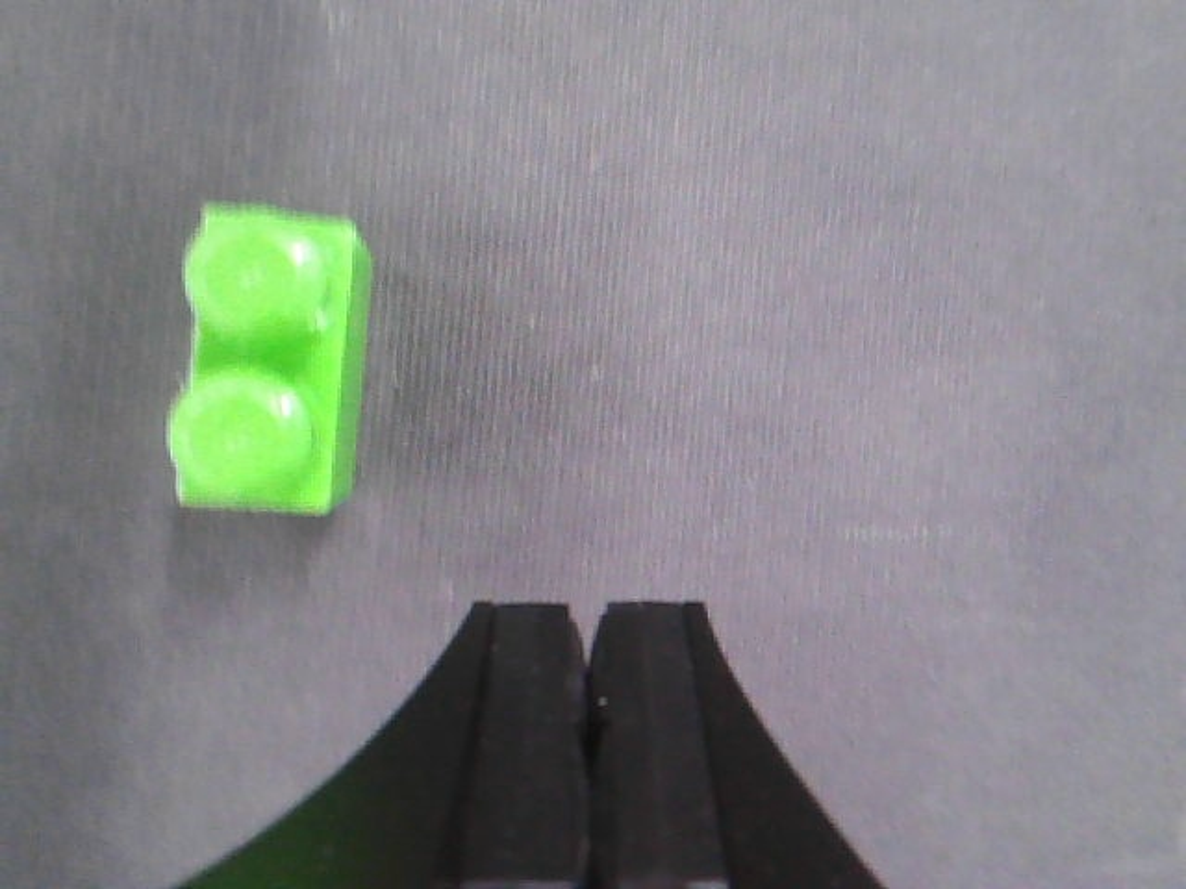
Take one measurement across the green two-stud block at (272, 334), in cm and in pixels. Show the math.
True size ~ 6.2 cm
Edge pixels: (256, 509), (284, 212)
Size in pixels = sqrt((284 - 256)**2 + (509 - 212)**2) = 298 px
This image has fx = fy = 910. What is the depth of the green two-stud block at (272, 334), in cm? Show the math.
Distance = focal length * true size / size in pixels = 910 * 6.2 / 298 = 18.9 cm
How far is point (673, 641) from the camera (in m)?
0.096
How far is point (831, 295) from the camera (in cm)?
24.3
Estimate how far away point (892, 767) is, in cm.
25.1
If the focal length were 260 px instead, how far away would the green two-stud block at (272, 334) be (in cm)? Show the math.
Distance = focal length * true size / size in pixels = 260 * 6.2 / 298 = 5.4 cm
